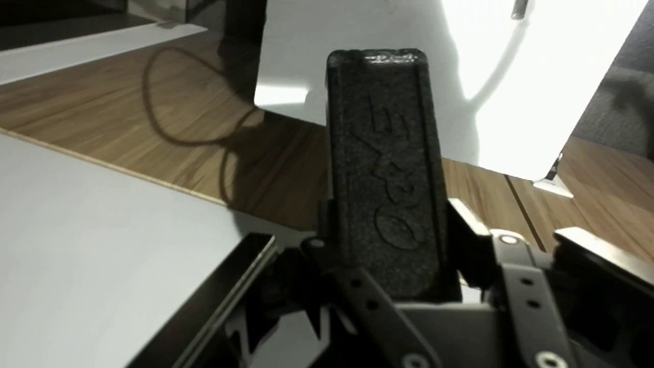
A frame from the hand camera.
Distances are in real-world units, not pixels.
The distance separating the spot at pixel [130, 70] and the spot at pixel [420, 146] is roughly 88.0 centimeters.
The image puts the spot at pixel [167, 17] at a depth of 131.6 centimeters.
The camera's distance to the spot at pixel [30, 177] is greater than its distance to the dark eraser at [384, 133] by 32.3 centimeters.
The camera is separated from the spot at pixel [359, 228] by 14.8 centimeters.
The camera is separated from the spot at pixel [130, 70] by 85.1 centimeters.
